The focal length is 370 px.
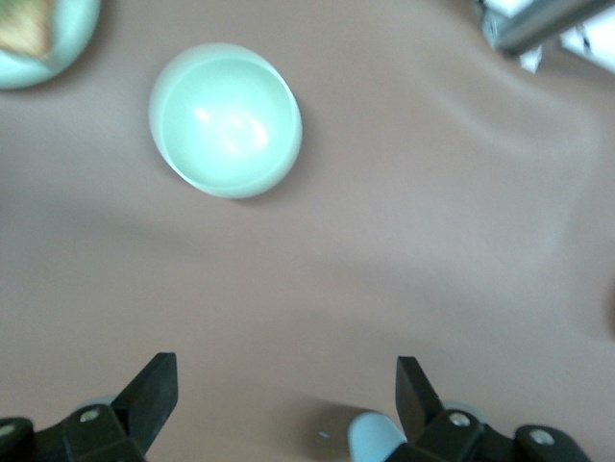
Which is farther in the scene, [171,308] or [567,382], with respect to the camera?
[567,382]

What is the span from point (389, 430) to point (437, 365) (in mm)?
103

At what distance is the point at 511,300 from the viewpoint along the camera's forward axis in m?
0.468

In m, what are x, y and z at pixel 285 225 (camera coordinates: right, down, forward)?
(-0.028, -0.011, 0.424)

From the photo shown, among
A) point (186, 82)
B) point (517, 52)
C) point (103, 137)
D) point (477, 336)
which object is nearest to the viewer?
point (186, 82)

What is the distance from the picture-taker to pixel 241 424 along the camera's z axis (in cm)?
44.1

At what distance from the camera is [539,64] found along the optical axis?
44.0 cm

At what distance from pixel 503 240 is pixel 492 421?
23.8 centimetres

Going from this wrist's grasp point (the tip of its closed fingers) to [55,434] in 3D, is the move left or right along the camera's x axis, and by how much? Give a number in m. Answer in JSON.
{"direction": "left", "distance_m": 0.061}

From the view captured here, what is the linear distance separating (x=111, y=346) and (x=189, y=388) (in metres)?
0.099

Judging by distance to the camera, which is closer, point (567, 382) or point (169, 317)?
point (169, 317)

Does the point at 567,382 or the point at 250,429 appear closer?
the point at 250,429

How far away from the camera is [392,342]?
0.454 metres

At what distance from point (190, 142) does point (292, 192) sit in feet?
0.391

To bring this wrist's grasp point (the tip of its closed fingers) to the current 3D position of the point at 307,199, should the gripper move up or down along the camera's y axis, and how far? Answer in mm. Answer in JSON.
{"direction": "up", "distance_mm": 102}

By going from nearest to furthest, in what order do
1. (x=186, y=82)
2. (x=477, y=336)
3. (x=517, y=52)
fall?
(x=186, y=82) < (x=517, y=52) < (x=477, y=336)

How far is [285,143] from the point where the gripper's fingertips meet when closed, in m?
0.259

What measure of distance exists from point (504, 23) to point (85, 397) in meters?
0.624

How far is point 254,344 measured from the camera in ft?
1.422

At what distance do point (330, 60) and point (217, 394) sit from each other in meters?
0.402

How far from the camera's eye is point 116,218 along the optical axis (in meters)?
0.401

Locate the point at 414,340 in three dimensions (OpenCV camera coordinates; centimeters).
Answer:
(12.8, 12.9, 45.7)

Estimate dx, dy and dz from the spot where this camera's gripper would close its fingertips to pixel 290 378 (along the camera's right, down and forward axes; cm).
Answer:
(-1.3, 10.9, 27.9)

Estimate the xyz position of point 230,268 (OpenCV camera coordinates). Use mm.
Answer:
(-91, 37, 421)

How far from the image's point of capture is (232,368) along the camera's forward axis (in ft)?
1.421

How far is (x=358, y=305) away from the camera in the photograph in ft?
1.457

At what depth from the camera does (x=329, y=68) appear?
16.19 inches
